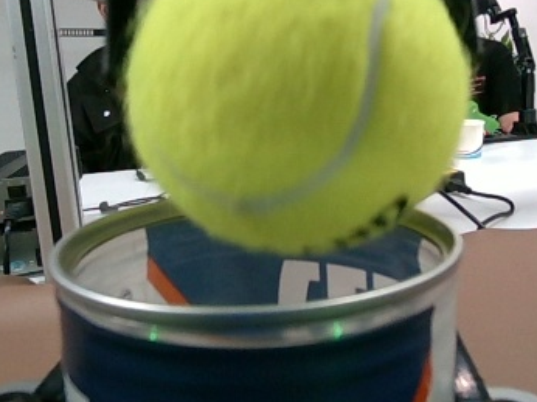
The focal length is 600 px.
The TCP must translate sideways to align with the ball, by 0.3 inches right.
